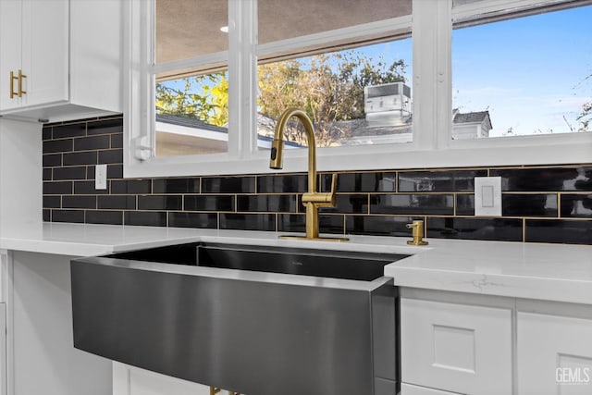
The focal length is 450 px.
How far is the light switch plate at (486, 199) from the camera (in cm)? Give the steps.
Opposite edges: (488, 176), (488, 216)
Real size ≈ 12.4 cm
Apparent size = 216 − 176 = 40 px
Depth = focal length × real size ÷ apparent size = 450 × 12.4 ÷ 40 = 139.5 cm
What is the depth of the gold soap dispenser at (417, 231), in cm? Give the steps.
Opposite edges: (417, 219), (417, 245)
Real size ≈ 7.5 cm
Apparent size = 245 − 219 = 26 px
Depth = focal length × real size ÷ apparent size = 450 × 7.5 ÷ 26 = 129.8 cm
